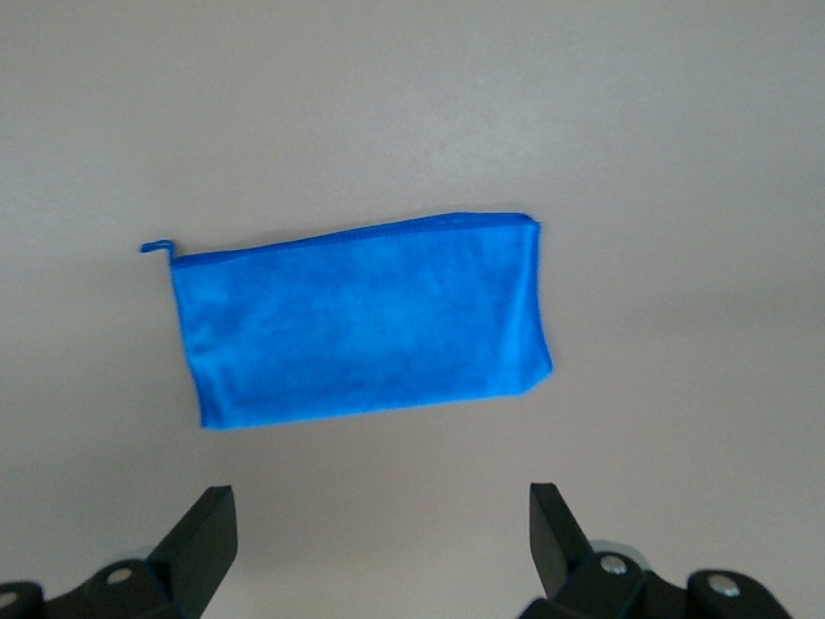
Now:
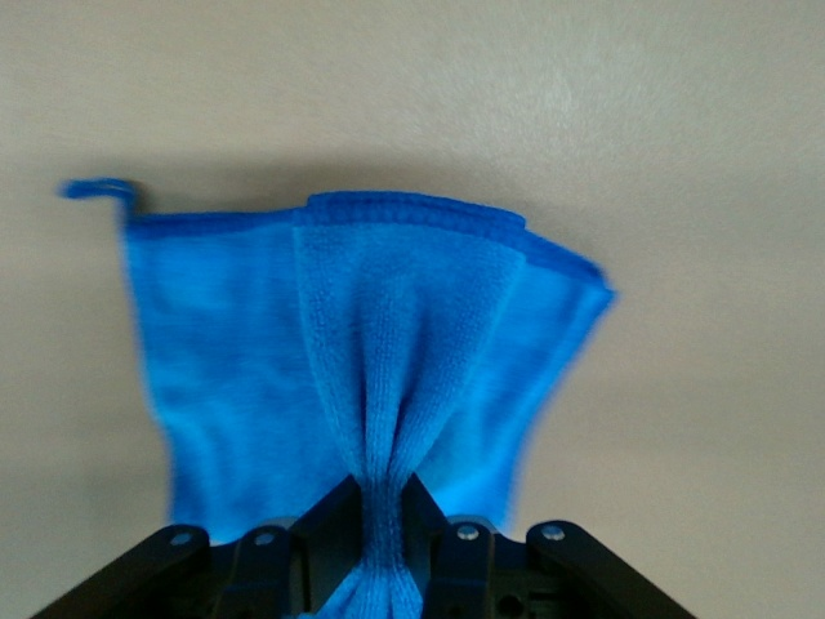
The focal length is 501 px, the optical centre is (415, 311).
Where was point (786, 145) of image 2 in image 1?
[540, 193]
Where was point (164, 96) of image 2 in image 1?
[240, 215]
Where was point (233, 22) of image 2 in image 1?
[269, 178]
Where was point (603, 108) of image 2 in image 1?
[447, 190]
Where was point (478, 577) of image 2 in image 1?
on the gripper
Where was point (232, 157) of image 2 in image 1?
[275, 238]
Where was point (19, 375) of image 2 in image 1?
[177, 364]
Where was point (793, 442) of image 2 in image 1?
[591, 345]
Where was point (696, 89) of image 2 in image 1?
[489, 175]
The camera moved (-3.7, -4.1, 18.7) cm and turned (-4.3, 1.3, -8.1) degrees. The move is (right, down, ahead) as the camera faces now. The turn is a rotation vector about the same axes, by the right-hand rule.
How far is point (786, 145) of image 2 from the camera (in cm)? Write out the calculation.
Match in image 1: (540, 193)
Lens distortion: small
Corrected for the turn = (540, 193) rotated by (4.3, -1.3, 8.1) degrees = (549, 172)
Shift in x = 549 − 786 = -237 px
Pixels from centre = 549 − 415 = 134 px
Depth = (focal length × move right − pixels from centre × move ahead) ÷ shift = (501 × (-3.7) − 134 × 18.7) ÷ (-237) = (-1853.7 − 2505.8) ÷ (-237) = -4359.5 ÷ (-237) = 18.4 cm
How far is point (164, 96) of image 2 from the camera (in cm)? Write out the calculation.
Match in image 1: (240, 215)
Lens distortion: small
Corrected for the turn = (240, 215) rotated by (4.3, -1.3, 8.1) degrees = (242, 149)
Shift in x = 242 − 164 = 78 px
Pixels from centre = 242 − 415 = -173 px
Depth = (focal length × move right − pixels from centre × move ahead) ÷ shift = (501 × (-3.7) − (-173) × 18.7) ÷ 78 = (-1853.7 − (-3235.1)) ÷ 78 = 1381.4 ÷ 78 = 17.7 cm
